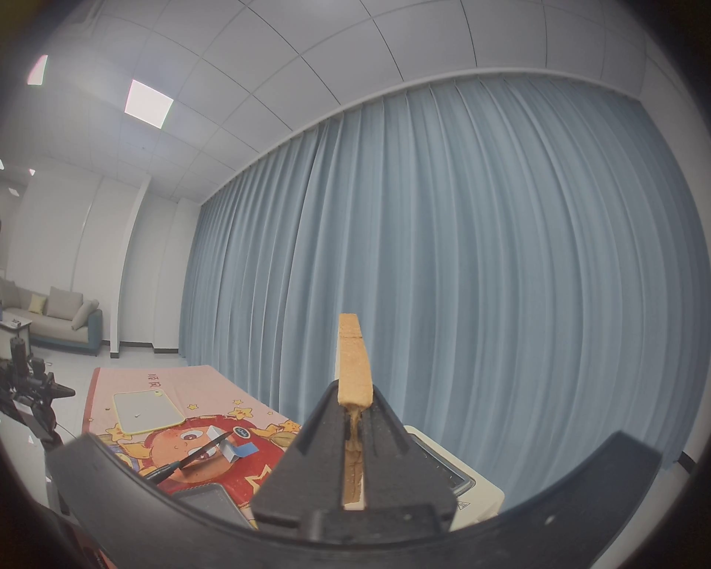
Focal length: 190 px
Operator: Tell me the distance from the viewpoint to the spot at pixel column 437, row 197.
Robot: 36.3 in
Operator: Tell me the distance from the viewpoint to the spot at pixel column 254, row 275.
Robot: 61.7 in
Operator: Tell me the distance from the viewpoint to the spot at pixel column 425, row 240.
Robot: 36.1 in
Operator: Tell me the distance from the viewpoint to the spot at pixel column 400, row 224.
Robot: 39.3 in
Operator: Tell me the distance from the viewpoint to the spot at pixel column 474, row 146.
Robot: 32.4 in
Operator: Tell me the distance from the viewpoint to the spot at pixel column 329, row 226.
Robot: 47.8 in
